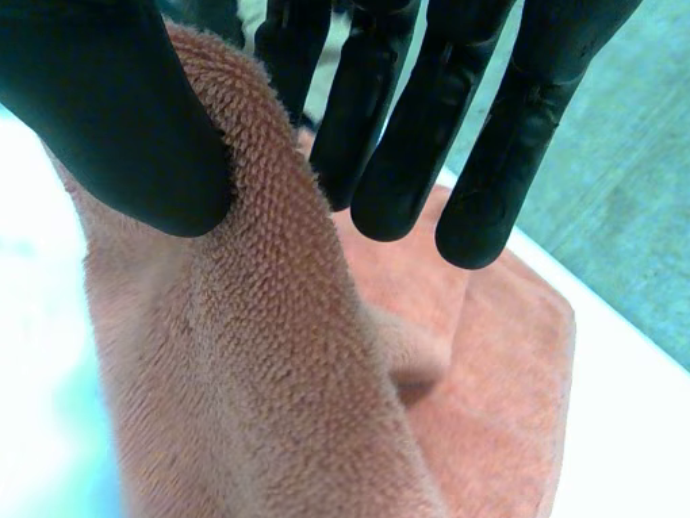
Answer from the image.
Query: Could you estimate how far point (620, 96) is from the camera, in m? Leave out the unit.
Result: 0.695
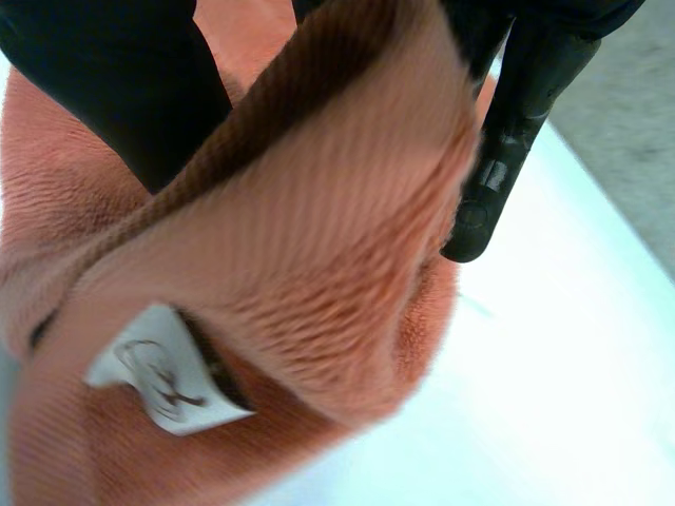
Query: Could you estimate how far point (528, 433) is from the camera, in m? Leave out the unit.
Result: 0.244
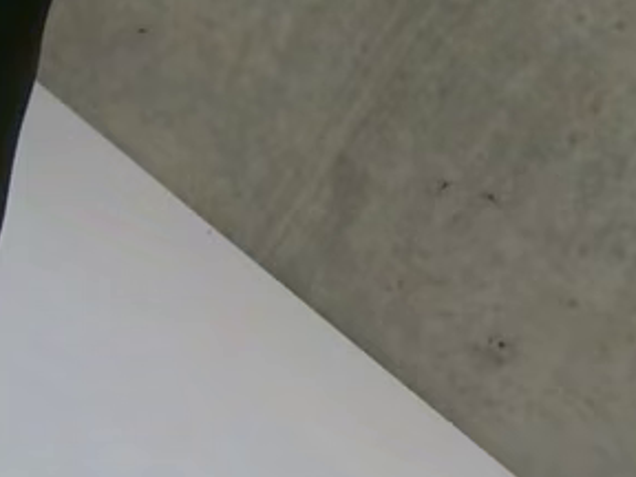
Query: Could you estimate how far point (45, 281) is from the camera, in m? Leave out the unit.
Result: 0.560
